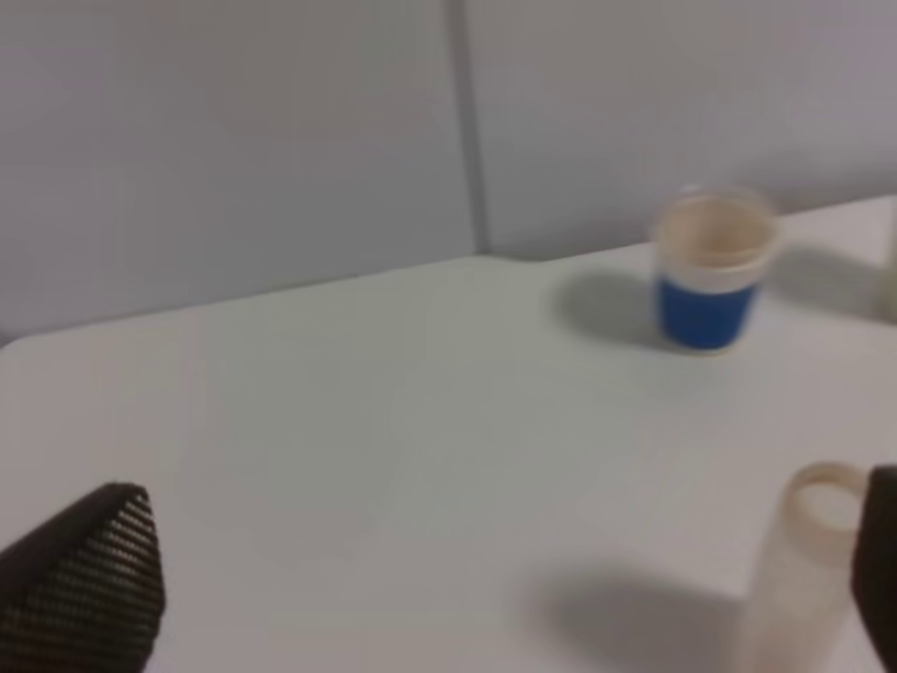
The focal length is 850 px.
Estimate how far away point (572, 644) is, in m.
0.436
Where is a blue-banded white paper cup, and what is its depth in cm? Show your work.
Pixel: (718, 237)
Edges: (716, 191), (716, 351)
Size in pixels = 351 - 191 = 160 px
True size ~ 10.7 cm
Depth = focal length * true size / size in pixels = 850 * 10.7 / 160 = 56.8 cm
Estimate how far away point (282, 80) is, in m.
0.585
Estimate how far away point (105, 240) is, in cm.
65.4
